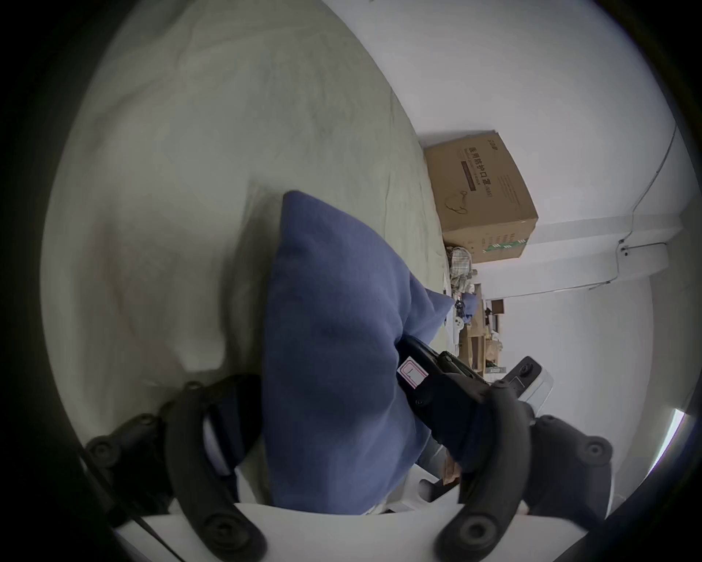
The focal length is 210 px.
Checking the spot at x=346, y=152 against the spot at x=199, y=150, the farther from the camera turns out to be the spot at x=346, y=152.
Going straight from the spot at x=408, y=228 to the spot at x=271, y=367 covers 31.2 centimetres.
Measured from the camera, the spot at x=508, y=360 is 231.9 centimetres away.
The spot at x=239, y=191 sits 8.3 centimetres from the camera.
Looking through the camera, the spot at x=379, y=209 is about 23.0 centimetres away.
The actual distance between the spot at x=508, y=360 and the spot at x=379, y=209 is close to 332.3 centimetres.
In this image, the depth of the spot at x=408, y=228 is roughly 33.0 centimetres.
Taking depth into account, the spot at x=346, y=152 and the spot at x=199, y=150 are 14.9 centimetres apart.
